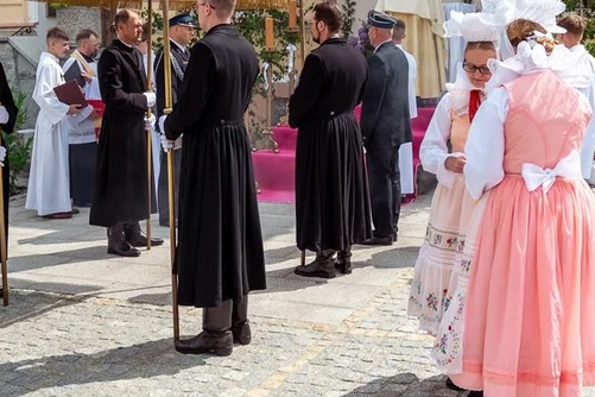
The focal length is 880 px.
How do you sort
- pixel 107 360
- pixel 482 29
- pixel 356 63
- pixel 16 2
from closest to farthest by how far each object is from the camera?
pixel 482 29, pixel 107 360, pixel 356 63, pixel 16 2

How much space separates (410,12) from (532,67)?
309 inches

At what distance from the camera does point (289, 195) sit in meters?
9.92

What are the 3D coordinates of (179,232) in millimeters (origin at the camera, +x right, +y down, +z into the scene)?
(-664, 189, 5076)

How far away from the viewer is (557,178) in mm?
3698

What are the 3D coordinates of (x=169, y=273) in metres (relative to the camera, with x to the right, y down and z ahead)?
(-1.00, 0.59, 7.05)

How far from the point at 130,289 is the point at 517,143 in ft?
12.2

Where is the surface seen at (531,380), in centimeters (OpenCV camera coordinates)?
(94, 73, 354)

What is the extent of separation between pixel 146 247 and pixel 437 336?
14.2 feet

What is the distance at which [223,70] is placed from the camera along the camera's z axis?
16.2ft

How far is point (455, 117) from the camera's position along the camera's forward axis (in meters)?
4.48

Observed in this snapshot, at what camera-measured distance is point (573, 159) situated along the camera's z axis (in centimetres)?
375

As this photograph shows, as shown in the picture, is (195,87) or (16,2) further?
(16,2)

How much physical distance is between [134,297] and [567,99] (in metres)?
3.73

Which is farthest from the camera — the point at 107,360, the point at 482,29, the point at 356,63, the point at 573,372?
the point at 356,63

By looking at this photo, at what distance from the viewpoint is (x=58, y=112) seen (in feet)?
29.5

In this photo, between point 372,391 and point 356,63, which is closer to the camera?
point 372,391

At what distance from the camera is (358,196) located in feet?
23.3

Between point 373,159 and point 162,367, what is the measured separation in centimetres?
351

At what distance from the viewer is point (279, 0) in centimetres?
693

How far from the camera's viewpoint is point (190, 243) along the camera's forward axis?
5064mm

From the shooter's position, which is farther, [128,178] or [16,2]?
[16,2]

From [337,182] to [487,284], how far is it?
126 inches
